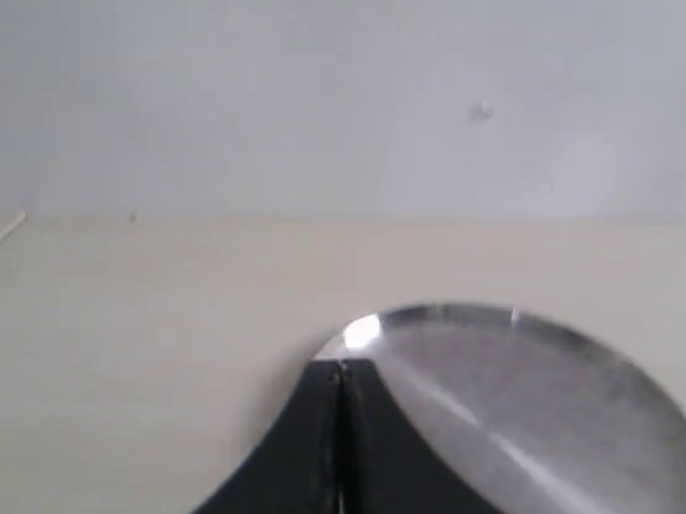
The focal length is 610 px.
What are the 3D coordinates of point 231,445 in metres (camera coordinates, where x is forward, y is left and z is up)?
(0.399, 0.072, -0.122)

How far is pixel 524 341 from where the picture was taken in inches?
19.58

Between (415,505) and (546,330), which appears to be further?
(546,330)

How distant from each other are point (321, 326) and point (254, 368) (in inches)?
3.03

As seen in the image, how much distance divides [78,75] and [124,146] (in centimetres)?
8.4

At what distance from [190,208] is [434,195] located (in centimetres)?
28.3

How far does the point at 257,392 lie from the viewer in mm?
446

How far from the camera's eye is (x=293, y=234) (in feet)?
2.259

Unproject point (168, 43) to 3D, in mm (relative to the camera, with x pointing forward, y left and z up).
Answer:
(611, 176, 216)

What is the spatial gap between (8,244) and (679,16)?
0.730 metres

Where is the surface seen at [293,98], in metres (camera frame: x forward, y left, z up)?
(0.643, 0.053, 0.169)

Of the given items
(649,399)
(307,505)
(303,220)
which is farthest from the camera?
(303,220)

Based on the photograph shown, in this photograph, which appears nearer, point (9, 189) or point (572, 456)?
point (572, 456)

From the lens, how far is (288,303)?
0.555 meters

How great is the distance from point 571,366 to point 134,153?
49.3 cm

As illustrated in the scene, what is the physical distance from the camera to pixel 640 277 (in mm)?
615

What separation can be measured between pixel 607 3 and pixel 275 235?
41.3 cm

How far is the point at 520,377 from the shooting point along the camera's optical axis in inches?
18.21

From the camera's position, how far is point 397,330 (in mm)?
500

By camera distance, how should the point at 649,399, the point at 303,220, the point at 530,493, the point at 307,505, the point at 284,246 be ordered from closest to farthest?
the point at 307,505
the point at 530,493
the point at 649,399
the point at 284,246
the point at 303,220

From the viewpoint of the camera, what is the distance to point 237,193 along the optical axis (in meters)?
0.697

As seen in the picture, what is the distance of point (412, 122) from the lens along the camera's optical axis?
66.0 centimetres

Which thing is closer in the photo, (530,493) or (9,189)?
(530,493)
